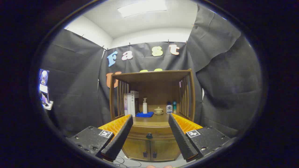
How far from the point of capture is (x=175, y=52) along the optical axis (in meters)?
1.27

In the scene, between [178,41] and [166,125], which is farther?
[178,41]

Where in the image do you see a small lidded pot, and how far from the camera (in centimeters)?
(158,110), 66.6 centimeters

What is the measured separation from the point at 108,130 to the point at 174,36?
236.9 cm

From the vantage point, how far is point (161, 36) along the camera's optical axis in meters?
1.68

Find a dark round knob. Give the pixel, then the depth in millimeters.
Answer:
(149, 135), 343 millimeters

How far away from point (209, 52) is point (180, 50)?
69.2cm

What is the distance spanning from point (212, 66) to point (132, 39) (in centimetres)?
215.2

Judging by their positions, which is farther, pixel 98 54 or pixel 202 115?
pixel 98 54

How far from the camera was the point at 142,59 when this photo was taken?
1278 mm

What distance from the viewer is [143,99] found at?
30.96 inches

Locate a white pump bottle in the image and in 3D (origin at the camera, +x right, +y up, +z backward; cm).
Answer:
[145,106], at (-6.4, -24.2, -72.2)

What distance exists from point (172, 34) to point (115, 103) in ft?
7.88

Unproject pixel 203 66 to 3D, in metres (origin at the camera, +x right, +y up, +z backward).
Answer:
(0.759, 0.320, -0.874)

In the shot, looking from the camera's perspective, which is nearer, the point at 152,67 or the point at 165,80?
the point at 165,80

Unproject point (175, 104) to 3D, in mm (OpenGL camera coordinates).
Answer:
(250, -235, -716)

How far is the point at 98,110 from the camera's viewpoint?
938 mm

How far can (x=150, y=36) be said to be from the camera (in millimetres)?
1728

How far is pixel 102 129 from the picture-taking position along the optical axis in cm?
6.5

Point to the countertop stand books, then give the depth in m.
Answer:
(131,103), 0.628 m

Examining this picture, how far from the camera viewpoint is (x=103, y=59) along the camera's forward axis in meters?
1.20
